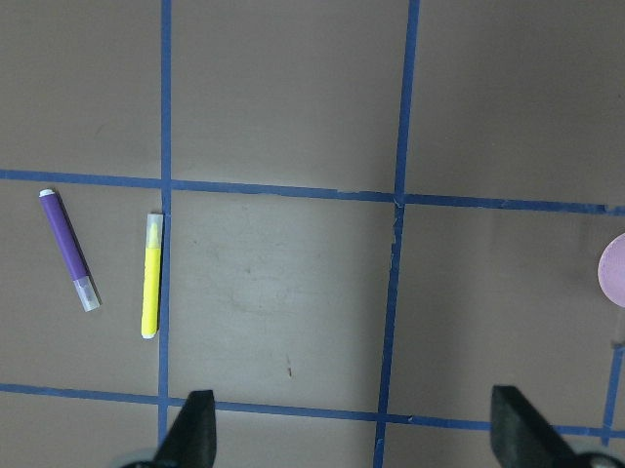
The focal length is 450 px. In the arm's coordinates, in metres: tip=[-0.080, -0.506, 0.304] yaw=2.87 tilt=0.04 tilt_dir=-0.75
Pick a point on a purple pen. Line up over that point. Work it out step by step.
Purple pen: at (49, 199)
Going straight down, the gripper lands at: (339, 261)
Offset right in the image ~ -0.297 m
Offset up in the image ~ 0.072 m
Image right, in the arm's axes = (cos(yaw), sin(yaw)) = (cos(2.87), sin(2.87)) = (-0.963, 0.268)
Image up, in the arm's axes = (-sin(yaw), cos(yaw)) = (-0.268, -0.963)
Move = offset right * image right + offset up * image up = -0.297 * (-0.963, 0.268) + 0.072 * (-0.268, -0.963) = (0.267, -0.149) m
Goal = tip + move = (-0.080, -0.506) + (0.267, -0.149) = (0.187, -0.655) m
Length of the move = sqrt(0.267**2 + (-0.149)**2) = 0.306 m
Lined up to begin with (within 0.02 m)? 0.306 >= 0.02, so no
